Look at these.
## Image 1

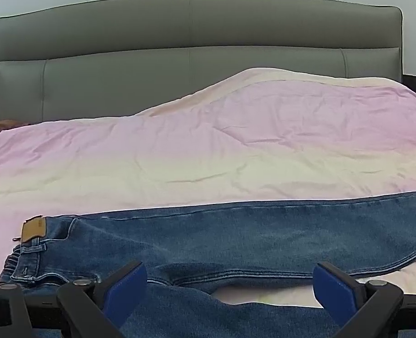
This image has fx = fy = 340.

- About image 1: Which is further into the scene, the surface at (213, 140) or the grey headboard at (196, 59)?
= grey headboard at (196, 59)
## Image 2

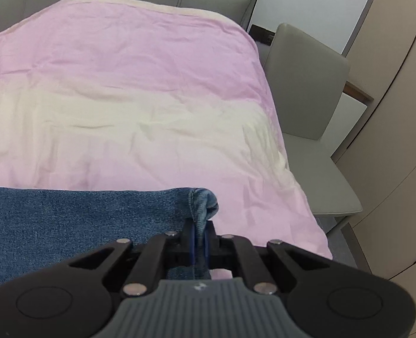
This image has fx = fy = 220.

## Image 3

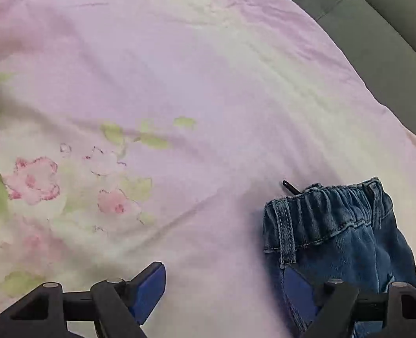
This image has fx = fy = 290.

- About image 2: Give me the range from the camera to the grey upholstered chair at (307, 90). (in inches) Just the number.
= 29.7
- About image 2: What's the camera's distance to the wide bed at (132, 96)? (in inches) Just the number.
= 14.9
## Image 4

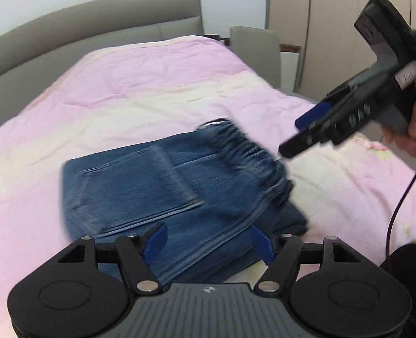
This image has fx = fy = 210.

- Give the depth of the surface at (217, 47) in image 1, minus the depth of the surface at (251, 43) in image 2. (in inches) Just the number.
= 26.9
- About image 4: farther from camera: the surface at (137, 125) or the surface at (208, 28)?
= surface at (208, 28)
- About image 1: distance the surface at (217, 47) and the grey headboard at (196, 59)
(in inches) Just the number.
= 4.0
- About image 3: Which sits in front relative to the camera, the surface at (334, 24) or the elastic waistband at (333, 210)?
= elastic waistband at (333, 210)
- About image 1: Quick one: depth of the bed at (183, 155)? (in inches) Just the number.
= 34.0
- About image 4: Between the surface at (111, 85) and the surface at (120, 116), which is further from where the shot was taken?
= surface at (111, 85)
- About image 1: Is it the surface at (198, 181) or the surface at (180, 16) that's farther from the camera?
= surface at (180, 16)
